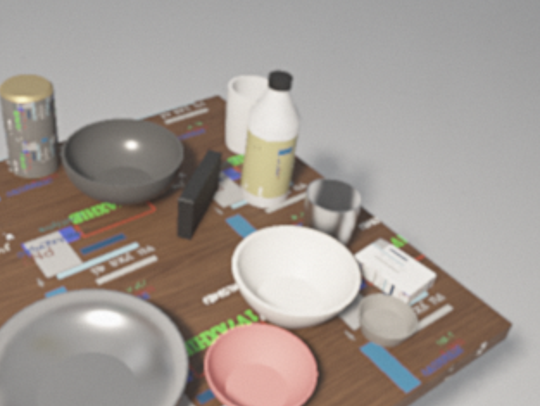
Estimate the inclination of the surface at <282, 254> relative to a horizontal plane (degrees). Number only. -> 58
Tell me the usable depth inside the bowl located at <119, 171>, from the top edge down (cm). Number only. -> 5.4
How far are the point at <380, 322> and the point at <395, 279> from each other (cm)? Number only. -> 6.1
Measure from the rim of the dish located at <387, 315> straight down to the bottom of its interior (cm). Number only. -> 1.6
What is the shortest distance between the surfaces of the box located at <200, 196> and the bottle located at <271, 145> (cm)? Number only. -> 2.9
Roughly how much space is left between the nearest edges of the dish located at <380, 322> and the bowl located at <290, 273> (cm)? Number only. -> 1.9
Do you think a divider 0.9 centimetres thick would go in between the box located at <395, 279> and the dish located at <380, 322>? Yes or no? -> yes
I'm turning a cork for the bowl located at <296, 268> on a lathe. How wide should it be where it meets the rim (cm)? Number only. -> 12.8
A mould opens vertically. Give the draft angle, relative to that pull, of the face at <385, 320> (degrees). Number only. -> 89
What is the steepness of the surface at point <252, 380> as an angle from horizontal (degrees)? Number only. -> 0
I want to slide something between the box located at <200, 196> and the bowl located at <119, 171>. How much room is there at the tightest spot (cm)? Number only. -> 2.2
